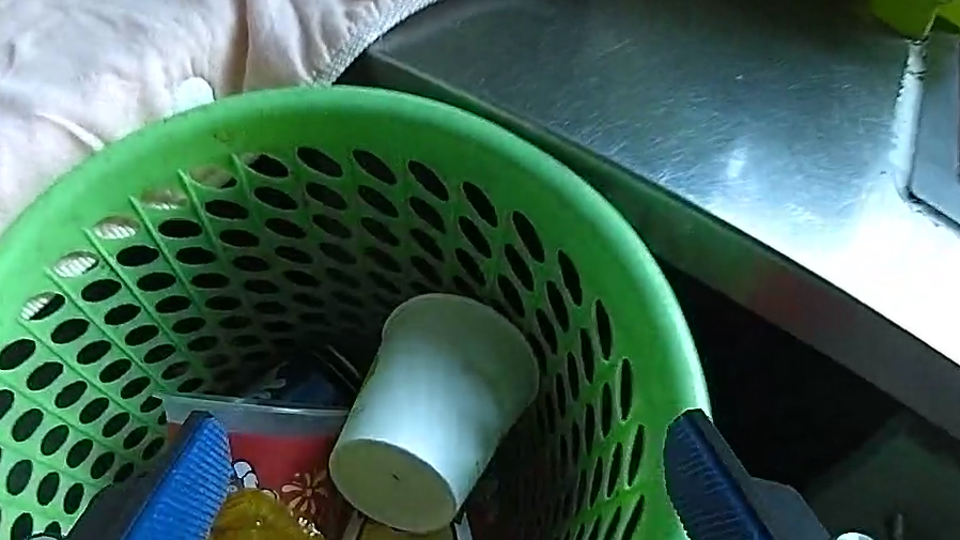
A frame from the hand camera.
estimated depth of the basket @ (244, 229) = 29.1 cm.
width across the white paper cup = 5.8 cm.
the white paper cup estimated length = 10.0 cm.
